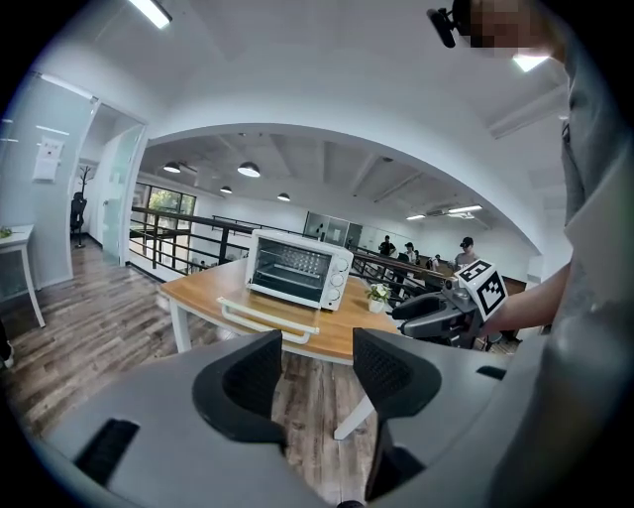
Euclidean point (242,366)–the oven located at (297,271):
0.784 metres
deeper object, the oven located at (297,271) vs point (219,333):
point (219,333)
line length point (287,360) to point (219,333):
0.715 metres
